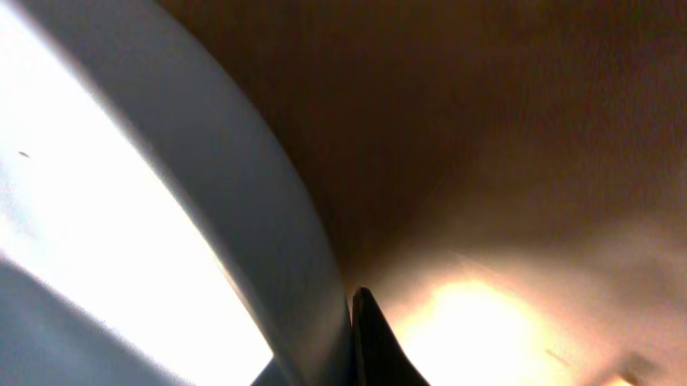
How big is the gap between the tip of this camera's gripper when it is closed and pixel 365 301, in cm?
1.1

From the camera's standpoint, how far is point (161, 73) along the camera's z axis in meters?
0.058

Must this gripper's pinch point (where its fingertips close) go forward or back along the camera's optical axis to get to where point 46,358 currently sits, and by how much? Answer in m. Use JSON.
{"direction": "forward", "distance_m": 0.065}

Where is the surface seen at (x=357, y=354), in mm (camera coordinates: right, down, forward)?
(4, 33, 70)

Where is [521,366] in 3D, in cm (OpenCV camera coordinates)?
(5.0, 4.9, 9.6)

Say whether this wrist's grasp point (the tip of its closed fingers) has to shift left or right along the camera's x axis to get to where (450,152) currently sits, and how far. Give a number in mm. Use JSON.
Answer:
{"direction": "right", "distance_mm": 25}

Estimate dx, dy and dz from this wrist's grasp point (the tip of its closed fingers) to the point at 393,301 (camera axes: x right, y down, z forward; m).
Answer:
(0.017, 0.000, 0.013)

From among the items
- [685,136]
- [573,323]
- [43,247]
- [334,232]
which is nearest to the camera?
[685,136]

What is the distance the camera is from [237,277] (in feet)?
0.178

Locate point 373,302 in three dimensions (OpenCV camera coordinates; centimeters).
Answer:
(0.8, 2.9, 8.9)

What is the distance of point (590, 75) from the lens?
0.201ft

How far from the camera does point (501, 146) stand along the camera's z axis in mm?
73

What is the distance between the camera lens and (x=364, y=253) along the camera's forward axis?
0.344ft

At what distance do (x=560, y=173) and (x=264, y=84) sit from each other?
7.4 centimetres

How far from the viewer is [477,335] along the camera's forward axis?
99 millimetres

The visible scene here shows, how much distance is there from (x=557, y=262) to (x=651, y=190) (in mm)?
23

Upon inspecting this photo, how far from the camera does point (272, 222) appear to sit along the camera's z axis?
0.062 m

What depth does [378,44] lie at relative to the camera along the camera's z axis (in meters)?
0.076

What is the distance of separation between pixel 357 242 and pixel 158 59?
0.069m

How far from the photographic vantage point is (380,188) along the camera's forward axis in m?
0.092

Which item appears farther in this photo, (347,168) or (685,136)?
(347,168)

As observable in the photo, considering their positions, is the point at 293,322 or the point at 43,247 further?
the point at 43,247

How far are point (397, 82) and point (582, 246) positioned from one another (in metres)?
0.054

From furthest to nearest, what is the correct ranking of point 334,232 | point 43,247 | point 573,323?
1. point 43,247
2. point 334,232
3. point 573,323

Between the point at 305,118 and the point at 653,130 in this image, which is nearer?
the point at 653,130
